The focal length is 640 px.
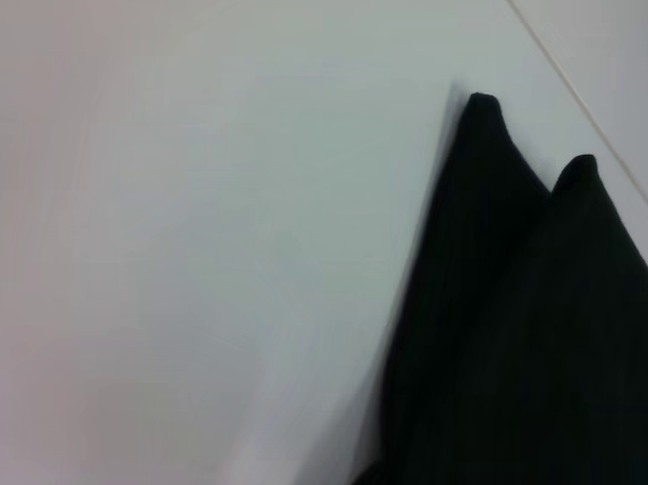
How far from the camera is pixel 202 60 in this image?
189 mm

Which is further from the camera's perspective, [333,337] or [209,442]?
[333,337]

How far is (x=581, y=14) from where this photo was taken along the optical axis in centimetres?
38.6

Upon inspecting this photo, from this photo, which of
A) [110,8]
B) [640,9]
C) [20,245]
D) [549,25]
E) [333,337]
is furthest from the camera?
[640,9]

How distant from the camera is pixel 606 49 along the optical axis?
1.327 feet

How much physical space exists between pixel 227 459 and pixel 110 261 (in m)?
0.061

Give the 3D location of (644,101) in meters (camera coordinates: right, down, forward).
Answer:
(0.212, -0.094, 0.434)

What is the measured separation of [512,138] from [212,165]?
171 mm

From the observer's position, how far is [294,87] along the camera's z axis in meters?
0.213

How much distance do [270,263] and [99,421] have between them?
6.7 cm

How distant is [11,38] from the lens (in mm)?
151

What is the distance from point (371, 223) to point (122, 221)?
0.309ft

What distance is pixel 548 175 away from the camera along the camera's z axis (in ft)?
1.057

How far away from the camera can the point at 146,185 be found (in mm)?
169

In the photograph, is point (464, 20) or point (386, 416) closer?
point (386, 416)

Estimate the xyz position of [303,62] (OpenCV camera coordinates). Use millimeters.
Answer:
(-7, -61, 219)

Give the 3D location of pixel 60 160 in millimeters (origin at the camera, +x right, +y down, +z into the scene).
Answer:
(-63, -20, 154)

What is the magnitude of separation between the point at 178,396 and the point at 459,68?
0.194 meters

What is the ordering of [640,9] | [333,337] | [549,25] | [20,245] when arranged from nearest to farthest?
1. [20,245]
2. [333,337]
3. [549,25]
4. [640,9]

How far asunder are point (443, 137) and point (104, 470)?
0.183 m

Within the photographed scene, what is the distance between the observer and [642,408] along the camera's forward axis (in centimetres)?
31.9

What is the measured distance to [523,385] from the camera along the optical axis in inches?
10.04

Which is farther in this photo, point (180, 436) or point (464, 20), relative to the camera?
point (464, 20)
